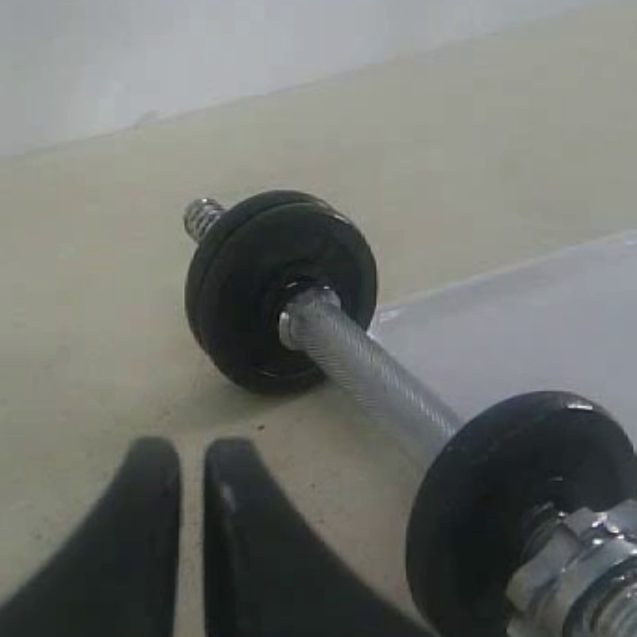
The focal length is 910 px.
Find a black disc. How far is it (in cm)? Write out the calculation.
Position in the image: (542, 453)
Endpoints: (427, 616), (594, 405)
Apparent size = √((594 − 427)² + (616 − 405)²) = 269 px
Actual size ≈ 8.6 cm
Depth = focal length × actual size ÷ apparent size = 910 × 8.6 ÷ 269 = 29.1 cm
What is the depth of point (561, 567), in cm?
27.4
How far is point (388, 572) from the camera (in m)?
0.341
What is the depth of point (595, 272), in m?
0.505
